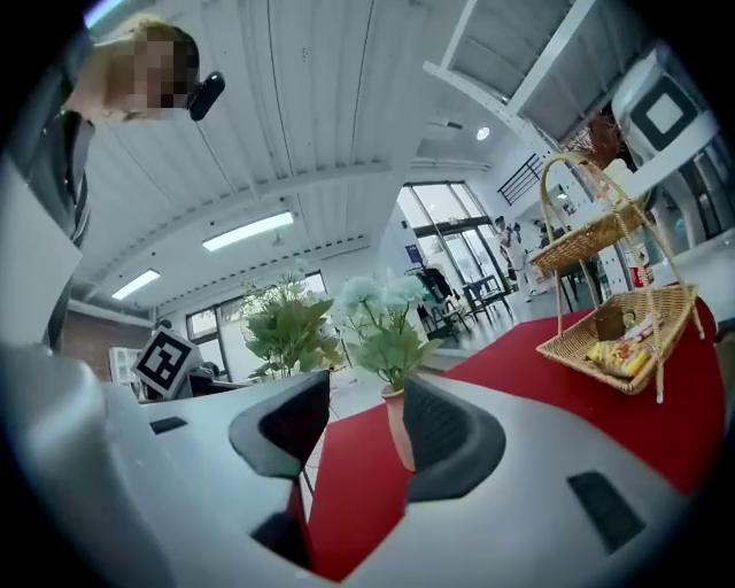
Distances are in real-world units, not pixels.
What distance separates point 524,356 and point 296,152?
235.0 cm

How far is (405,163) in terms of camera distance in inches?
74.00

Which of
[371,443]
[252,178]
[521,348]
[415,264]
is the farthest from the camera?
[415,264]

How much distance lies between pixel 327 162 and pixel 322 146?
228 millimetres

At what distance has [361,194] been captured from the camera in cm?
238.1

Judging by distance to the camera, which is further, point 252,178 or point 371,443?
point 252,178

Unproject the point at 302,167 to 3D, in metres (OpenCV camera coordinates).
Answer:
(-0.763, -1.445, 1.703)

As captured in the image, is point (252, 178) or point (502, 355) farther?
point (252, 178)

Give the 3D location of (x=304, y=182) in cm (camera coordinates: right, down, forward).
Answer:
(-73.2, -126.3, 175.5)

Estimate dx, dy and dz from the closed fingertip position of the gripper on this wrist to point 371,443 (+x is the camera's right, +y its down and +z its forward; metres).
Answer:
(0.014, 0.259, 0.179)

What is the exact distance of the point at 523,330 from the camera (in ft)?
1.614

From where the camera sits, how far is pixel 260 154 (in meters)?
1.354

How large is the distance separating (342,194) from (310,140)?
901 millimetres

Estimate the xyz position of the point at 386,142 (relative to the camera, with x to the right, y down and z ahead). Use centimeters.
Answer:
(22.2, -178.8, 171.7)

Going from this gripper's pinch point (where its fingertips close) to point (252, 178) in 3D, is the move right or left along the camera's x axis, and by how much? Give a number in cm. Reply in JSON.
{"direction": "left", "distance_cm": 123.9}

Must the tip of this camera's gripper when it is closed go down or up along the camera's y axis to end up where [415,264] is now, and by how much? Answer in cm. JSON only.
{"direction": "up", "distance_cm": 63.1}

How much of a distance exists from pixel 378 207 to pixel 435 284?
182.9 cm

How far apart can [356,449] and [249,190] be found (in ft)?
8.171

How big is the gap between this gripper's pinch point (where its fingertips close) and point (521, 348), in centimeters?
52.6

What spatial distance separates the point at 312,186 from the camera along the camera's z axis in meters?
1.810

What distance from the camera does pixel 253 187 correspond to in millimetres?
1546

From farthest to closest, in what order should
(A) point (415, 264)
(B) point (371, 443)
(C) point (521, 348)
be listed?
(A) point (415, 264) → (C) point (521, 348) → (B) point (371, 443)

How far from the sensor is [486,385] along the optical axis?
315 mm

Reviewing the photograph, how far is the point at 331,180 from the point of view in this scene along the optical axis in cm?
183.0

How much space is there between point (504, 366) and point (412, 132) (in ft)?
7.356

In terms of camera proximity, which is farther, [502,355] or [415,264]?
[415,264]

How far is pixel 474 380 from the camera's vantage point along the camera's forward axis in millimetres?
363
